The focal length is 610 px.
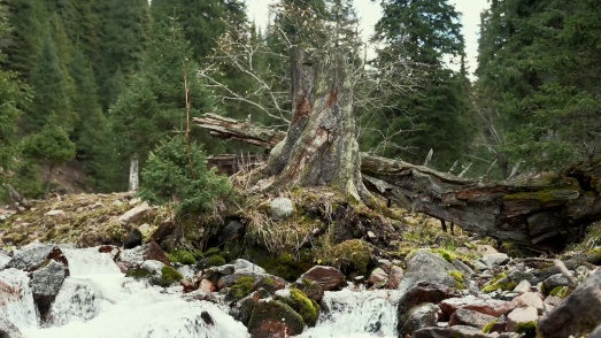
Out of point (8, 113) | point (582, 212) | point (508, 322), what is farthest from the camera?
point (8, 113)

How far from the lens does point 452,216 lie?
11080 mm

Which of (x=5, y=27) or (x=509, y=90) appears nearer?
(x=5, y=27)

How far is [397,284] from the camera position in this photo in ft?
30.0

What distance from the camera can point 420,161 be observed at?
78.0 ft

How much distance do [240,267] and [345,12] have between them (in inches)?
553

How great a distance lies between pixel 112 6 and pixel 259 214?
43.8 meters

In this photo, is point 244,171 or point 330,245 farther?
point 244,171

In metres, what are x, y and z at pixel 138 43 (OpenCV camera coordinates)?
(-12.89, -9.99, 48.49)

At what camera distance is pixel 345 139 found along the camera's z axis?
12.3 metres

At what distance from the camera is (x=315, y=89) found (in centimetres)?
1290

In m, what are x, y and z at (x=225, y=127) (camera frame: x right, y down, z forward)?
(-1.81, -1.01, 14.71)

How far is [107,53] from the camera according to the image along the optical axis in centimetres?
4909

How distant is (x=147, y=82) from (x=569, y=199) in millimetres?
17539

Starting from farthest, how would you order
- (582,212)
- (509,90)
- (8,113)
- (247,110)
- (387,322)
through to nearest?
1. (247,110)
2. (509,90)
3. (8,113)
4. (582,212)
5. (387,322)

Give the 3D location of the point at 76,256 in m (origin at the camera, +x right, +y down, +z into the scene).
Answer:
(-3.89, 1.53, 10.45)

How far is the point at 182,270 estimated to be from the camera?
33.3 ft

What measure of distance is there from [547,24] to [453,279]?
15.3 meters

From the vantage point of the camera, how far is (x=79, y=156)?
39.8 metres

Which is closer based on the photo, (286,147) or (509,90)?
(286,147)

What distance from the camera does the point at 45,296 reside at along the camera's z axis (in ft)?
26.6

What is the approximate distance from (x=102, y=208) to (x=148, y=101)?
6.27m

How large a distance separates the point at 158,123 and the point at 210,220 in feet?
44.2
